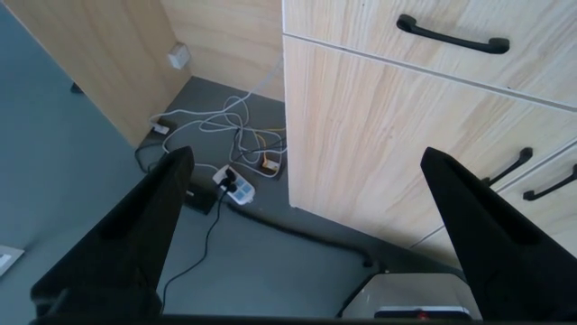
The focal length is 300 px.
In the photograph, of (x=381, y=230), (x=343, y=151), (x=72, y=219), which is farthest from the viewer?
(x=72, y=219)

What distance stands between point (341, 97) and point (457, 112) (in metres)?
0.184

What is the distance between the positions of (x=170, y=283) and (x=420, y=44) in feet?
3.228

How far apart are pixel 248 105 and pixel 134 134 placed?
471 mm

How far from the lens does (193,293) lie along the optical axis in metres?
0.971

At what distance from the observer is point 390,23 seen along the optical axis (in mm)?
384

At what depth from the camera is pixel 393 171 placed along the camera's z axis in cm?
64.9

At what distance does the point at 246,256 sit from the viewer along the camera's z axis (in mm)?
1026

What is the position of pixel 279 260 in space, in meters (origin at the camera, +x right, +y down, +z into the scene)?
(-0.029, 0.325, 1.020)

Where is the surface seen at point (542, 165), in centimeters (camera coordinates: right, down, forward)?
(41.0, 0.2, 48.4)

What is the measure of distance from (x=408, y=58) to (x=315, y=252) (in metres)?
0.767

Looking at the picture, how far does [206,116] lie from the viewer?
1270 mm

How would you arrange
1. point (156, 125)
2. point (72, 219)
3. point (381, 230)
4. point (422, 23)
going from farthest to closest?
point (156, 125) → point (72, 219) → point (381, 230) → point (422, 23)

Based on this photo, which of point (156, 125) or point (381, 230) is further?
point (156, 125)

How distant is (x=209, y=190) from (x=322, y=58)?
0.793m

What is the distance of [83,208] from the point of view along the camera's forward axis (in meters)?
1.094

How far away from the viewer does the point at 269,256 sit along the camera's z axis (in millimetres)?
1026

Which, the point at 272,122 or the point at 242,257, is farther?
the point at 272,122

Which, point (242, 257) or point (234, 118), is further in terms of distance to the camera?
point (234, 118)

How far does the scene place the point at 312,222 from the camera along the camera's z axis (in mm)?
1077

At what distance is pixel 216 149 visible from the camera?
120.4cm

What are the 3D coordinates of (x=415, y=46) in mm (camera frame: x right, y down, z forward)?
(168, -156, 397)

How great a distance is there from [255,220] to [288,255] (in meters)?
0.170
